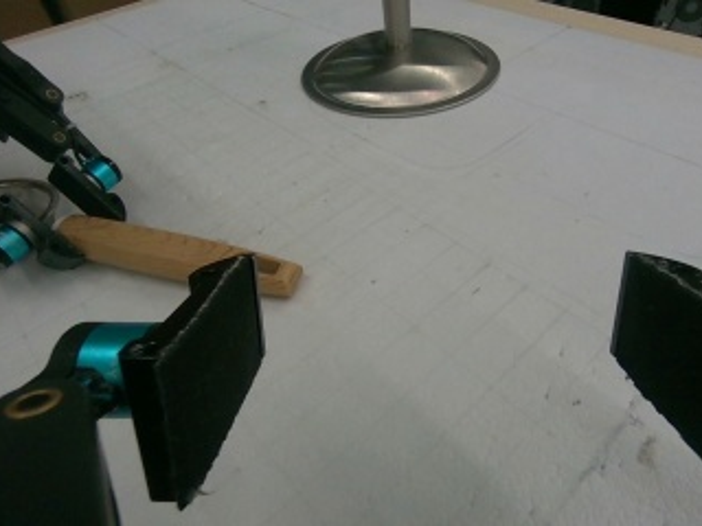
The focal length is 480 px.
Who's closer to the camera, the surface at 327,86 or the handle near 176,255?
the handle near 176,255
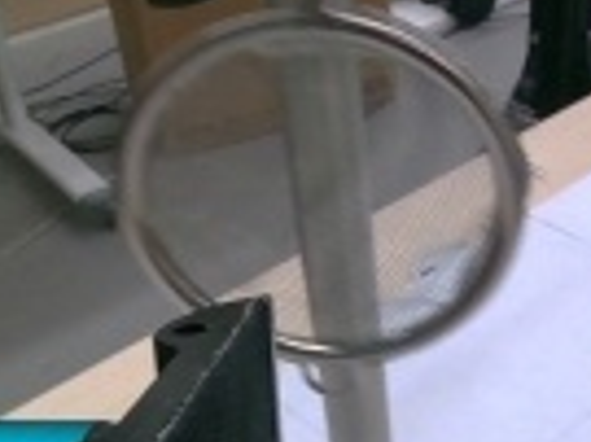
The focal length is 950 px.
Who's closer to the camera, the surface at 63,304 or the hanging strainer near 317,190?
the hanging strainer near 317,190
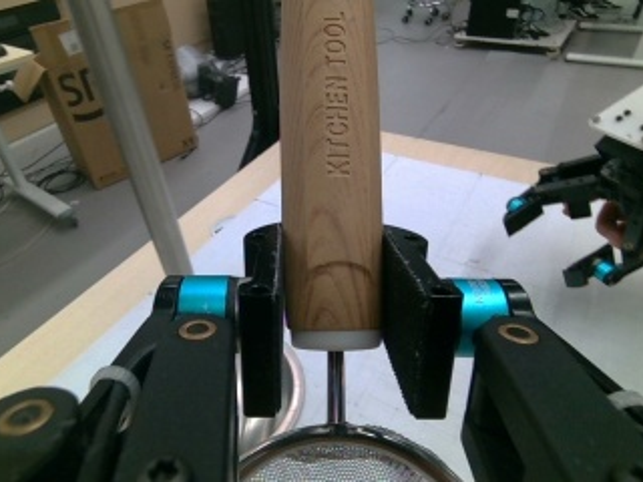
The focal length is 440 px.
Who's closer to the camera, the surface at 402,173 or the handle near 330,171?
the handle near 330,171
